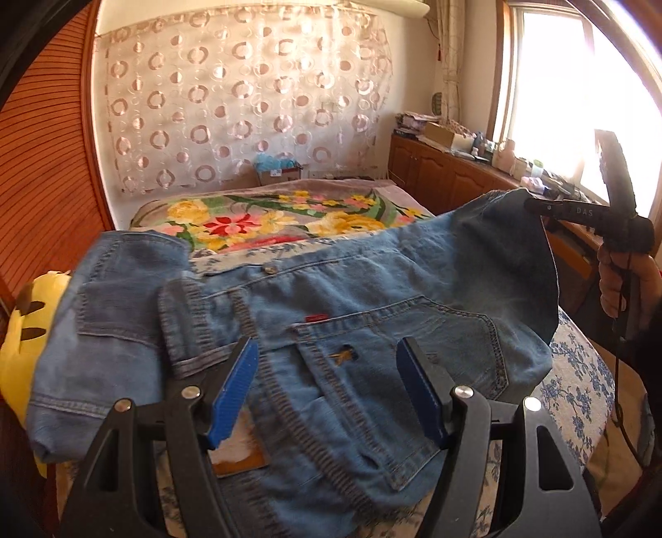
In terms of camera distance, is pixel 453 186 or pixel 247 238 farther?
pixel 453 186

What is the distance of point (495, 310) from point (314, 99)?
195.4 centimetres

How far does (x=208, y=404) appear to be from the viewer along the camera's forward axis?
6.6 centimetres

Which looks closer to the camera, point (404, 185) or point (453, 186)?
point (453, 186)

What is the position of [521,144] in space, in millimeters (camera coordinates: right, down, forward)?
(1333, -900, 1206)

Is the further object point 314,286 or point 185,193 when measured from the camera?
point 185,193

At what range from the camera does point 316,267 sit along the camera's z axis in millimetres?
263

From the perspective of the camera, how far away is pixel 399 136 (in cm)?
190.8

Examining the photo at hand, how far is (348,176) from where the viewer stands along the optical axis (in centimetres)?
206.7

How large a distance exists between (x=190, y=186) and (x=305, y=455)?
6.655ft

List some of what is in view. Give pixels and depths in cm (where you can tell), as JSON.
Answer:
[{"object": "blue-flowered sheet", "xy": [579, 372]}, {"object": "bed", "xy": [289, 219], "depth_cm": 102.6}, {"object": "pants", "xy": [331, 331], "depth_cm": 21.5}, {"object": "yellow plush toy", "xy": [20, 331]}]

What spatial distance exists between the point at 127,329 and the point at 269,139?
190.3 centimetres

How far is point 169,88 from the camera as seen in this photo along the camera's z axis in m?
1.145

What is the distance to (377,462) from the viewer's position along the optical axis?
5.21 inches

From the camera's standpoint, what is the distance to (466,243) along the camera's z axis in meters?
0.346

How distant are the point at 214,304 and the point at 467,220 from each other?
381mm

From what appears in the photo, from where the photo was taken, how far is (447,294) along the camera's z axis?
0.849 feet

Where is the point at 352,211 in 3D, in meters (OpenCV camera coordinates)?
(0.105, -0.284, 1.121)
